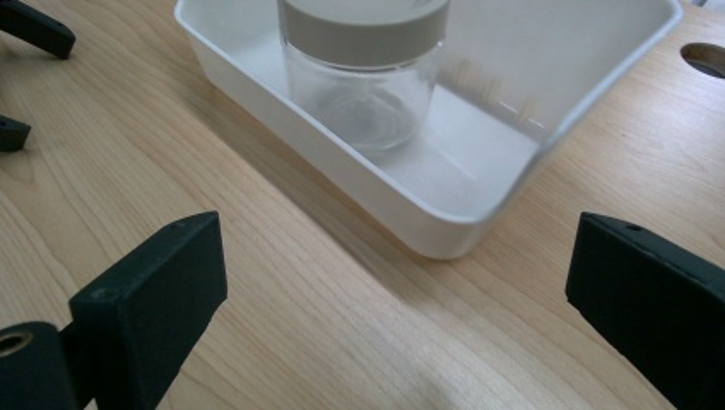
(1) Which of the beige lid seen at [363, 29] and the spot at [459, 41] is at the greater distance from the camera?
Solution: The spot at [459, 41]
(2) Find the depth of the white tray seen at [445, 231]. Roughly is fine.
Solution: 15cm
(3) Range to the spot at [134, 62]? Roughly is fine.
Solution: 27cm
(4) Let me check the distance from the white tray seen at [445, 231] to the beige lid seen at [363, 29]. Roughly is fine.
Solution: 8cm
(5) So how far away from us is the spot at [583, 385] in this picture? Roughly is fine.
Solution: 15cm
(6) In this photo, does the spot at [677, 257] lie less than 4.7cm from the point the shot was taken from?
Solution: Nope
(7) Tell me the distance from the viewpoint to the spot at [707, 207]. Roughly is fine.
Solution: 21cm
